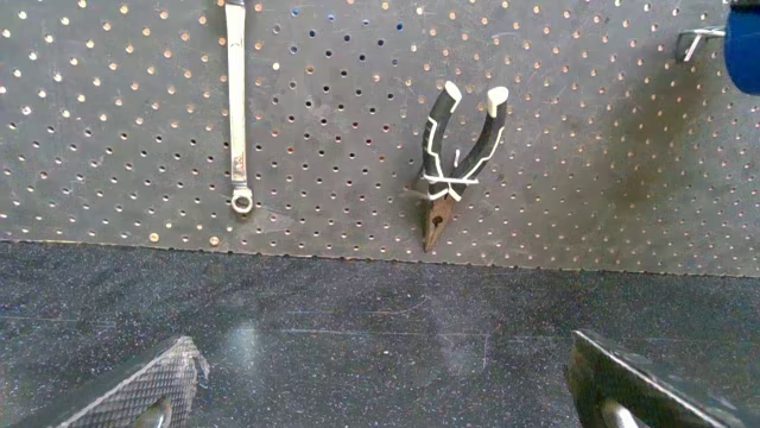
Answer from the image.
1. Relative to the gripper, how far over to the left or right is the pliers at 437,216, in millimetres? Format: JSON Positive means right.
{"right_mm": 44}
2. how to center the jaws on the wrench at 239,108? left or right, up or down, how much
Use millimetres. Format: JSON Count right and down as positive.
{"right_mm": -118, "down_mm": -15}
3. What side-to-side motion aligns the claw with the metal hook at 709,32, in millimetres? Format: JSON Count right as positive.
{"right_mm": 247}
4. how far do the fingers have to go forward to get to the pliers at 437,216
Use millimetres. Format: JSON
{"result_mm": 251}
